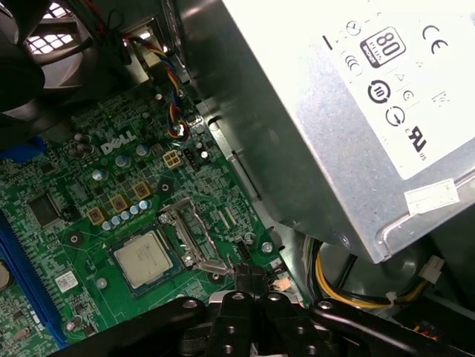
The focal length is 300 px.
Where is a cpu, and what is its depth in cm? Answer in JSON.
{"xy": [142, 257], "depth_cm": 20.9}
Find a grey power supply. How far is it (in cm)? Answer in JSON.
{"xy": [326, 111], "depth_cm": 8.1}
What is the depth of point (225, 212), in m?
0.221
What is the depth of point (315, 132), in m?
0.081
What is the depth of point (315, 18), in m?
0.082
